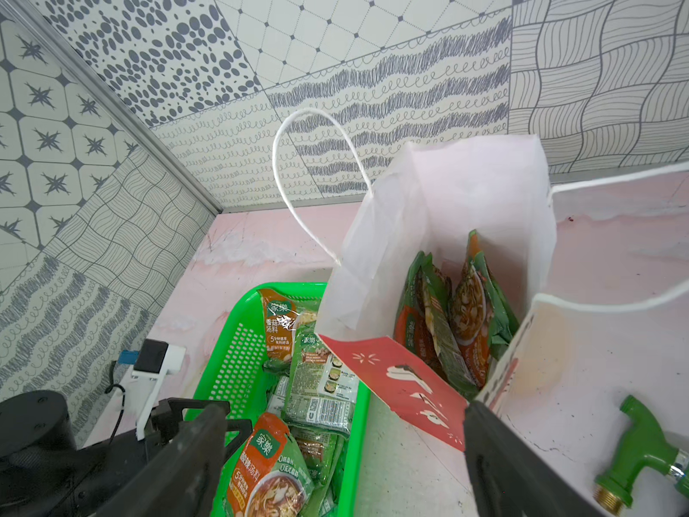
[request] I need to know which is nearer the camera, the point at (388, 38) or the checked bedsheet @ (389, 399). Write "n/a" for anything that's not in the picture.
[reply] n/a
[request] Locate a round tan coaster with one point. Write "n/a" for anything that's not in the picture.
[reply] n/a
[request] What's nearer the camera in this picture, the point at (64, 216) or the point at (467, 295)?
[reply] The point at (467, 295)
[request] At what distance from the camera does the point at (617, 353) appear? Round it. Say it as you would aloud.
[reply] Thirty-five centimetres
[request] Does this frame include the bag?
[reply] Yes
